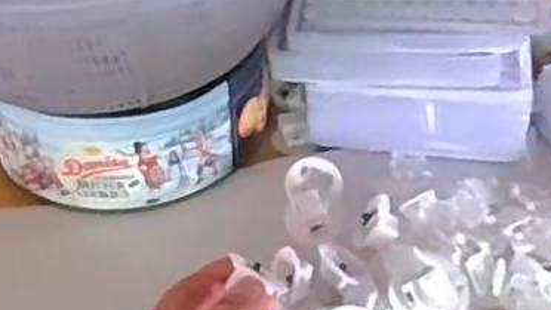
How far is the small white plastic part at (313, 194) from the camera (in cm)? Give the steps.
Opposite edges: (313, 156), (313, 244)
Real size ≈ 5.1 cm
Size in the image = 244 - 156 = 88 px
Focal length ≈ 850 px
Distance from the camera = focal length · real size / size in the image = 850 · 5.1 / 88 = 49.3 cm
